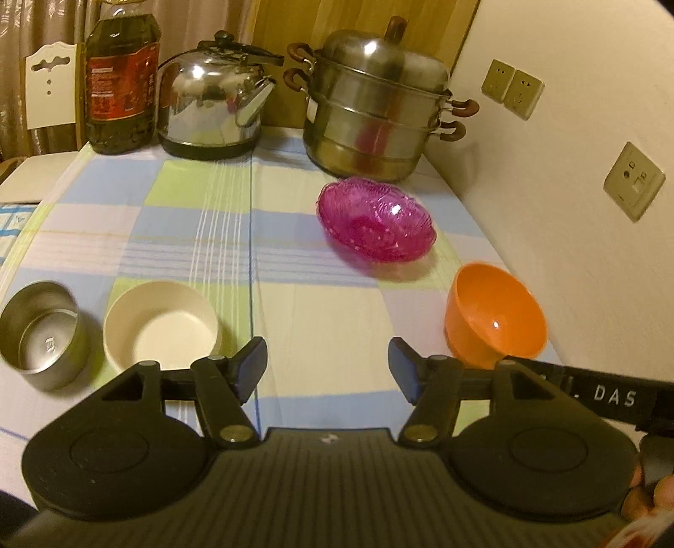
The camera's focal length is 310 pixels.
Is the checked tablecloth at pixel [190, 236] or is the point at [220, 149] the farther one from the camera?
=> point at [220, 149]
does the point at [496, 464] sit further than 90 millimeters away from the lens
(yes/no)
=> No
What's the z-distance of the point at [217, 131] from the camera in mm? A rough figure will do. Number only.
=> 518
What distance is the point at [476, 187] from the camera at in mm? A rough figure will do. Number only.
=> 632
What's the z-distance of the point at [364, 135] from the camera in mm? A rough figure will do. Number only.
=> 520
